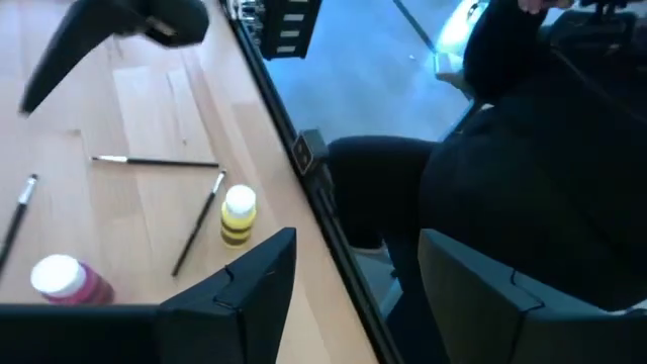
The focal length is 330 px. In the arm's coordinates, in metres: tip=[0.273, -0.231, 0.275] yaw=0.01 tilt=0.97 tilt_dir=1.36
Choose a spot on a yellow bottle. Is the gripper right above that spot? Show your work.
Yellow bottle: at (239, 205)
Spot straight below the gripper: (254, 349)
Error right in the picture ≈ -0.039 m
Error up in the picture ≈ 0.105 m
Picture right, in the arm's axes = (cos(yaw), sin(yaw)) = (cos(0.01), sin(0.01)) = (1.000, 0.010)
Picture up, in the arm's axes = (-sin(yaw), cos(yaw)) = (-0.010, 1.000)
Move = error right * picture right + error up * picture up = -0.039 * (1.000, 0.010) + 0.105 * (-0.010, 1.000) = (-0.040, 0.105) m
New position = tip + move = (0.273, -0.231) + (-0.040, 0.105) = (0.233, -0.126) m
Distance to move = sqrt((-0.040)^2 + 0.105^2) = 0.112 m
Lined up (within 0.02 m)? 0.112 >= 0.02, so no
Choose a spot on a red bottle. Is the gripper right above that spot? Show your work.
Red bottle: at (66, 281)
Spot straight below the gripper: (254, 349)
Error right in the picture ≈ -0.150 m
Error up in the picture ≈ 0.026 m
Picture right, in the arm's axes = (cos(yaw), sin(yaw)) = (cos(0.01), sin(0.01)) = (1.000, 0.010)
Picture up, in the arm's axes = (-sin(yaw), cos(yaw)) = (-0.010, 1.000)
Move = error right * picture right + error up * picture up = -0.150 * (1.000, 0.010) + 0.026 * (-0.010, 1.000) = (-0.150, 0.024) m
New position = tip + move = (0.273, -0.231) + (-0.150, 0.024) = (0.123, -0.207) m
Distance to move = sqrt((-0.150)^2 + 0.024^2) = 0.152 m
Lined up (within 0.02 m)? 0.152 >= 0.02, so no
